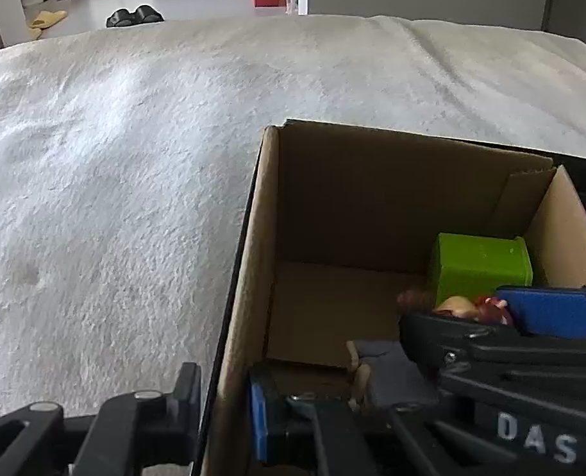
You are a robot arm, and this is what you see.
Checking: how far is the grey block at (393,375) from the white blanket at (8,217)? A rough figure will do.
30cm
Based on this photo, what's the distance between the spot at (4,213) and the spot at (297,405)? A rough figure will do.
32cm
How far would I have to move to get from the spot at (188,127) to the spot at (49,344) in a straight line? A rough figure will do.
25cm
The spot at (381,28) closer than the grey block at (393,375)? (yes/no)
No
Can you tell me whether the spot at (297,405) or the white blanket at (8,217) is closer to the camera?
The spot at (297,405)
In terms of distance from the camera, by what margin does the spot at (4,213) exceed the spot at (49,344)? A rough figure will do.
8cm
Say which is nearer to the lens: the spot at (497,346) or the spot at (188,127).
The spot at (497,346)
